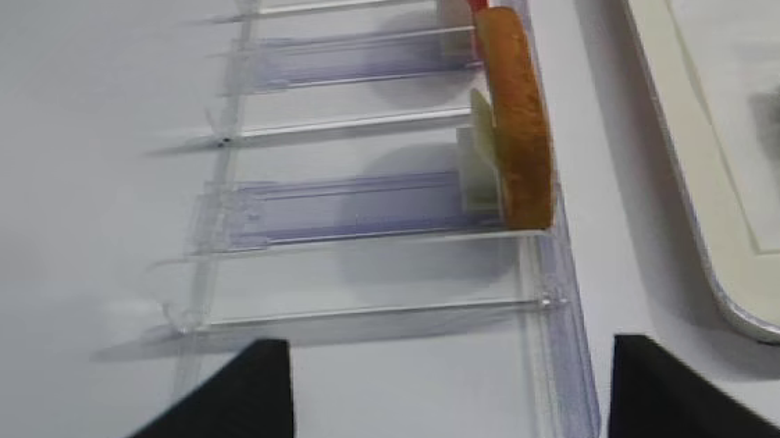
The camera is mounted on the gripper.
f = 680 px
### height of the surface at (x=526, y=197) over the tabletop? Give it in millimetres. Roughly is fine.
55 mm.

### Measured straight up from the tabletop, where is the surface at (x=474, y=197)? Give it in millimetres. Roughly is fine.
15 mm.

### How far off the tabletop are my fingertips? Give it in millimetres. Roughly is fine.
163 mm.

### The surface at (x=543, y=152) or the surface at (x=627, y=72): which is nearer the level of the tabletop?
The surface at (x=627, y=72).

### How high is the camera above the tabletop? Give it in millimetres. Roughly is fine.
279 mm.

